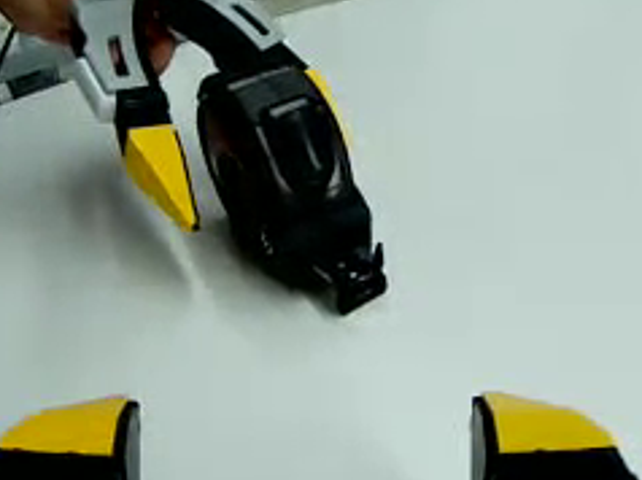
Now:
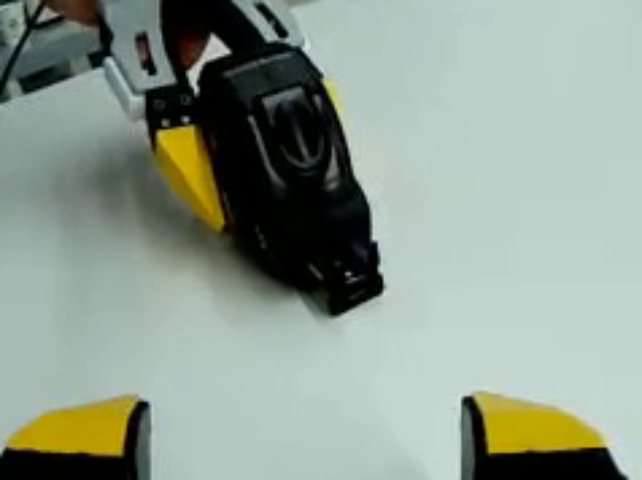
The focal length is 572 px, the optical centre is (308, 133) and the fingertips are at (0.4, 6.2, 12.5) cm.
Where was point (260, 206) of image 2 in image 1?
[267, 212]
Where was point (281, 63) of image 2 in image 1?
[286, 75]
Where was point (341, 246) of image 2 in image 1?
[344, 249]
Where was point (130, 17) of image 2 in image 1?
[104, 22]
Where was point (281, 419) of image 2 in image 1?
[280, 420]
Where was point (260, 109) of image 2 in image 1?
[267, 120]
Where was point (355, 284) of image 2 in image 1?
[361, 284]
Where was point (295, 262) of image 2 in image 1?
[300, 265]
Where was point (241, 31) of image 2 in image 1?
[226, 37]
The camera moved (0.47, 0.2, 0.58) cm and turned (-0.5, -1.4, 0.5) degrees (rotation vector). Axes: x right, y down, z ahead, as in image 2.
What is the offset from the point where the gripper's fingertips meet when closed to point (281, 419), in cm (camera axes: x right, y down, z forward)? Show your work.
Same point in image 1: (280, 420)
Lens distortion: noticeable, but triangulation still works here
Corrected for the turn = (280, 420) rotated by (0.5, 1.4, -0.5) degrees = (297, 414)
Shift in x = 297 - 281 = 16 px
Pixels from centre = 297 - 308 = -11 px
Depth = (focal length × move right - pixels from centre × move ahead) / shift = (572 × 0.47 - (-11) × 0.58) / 16 = (268.84 - (-6.38)) / 16 = 275.22 / 16 = 17.2 cm
Right of the camera ≈ -0.9 cm
Down from the camera ≈ 9.5 cm
From the fingertips = (right, down, depth) - fingertips = (-0.9, 9.5, 17.2) - (0.4, 6.2, 12.5) = (-1.3, 3.3, 4.7) cm
Between the fingers? no
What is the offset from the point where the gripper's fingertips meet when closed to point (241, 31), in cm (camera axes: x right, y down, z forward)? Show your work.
Same point in image 1: (226, 37)
Lens distortion: small
Corrected for the turn = (226, 37) rotated by (0.5, 1.4, -0.5) degrees = (239, 33)
Shift in x = 239 - 241 = -2 px, too small to triangulate
Estimated depth ≈ 28.4 cm
Right of the camera ≈ -3.4 cm
Down from the camera ≈ -5.2 cm
From the fingertips = (right, down, depth) - fingertips = (-3.4, -5.2, 28.4) - (0.4, 6.2, 12.5) = (-3.8, -11.4, 15.9) cm
Between the fingers? no
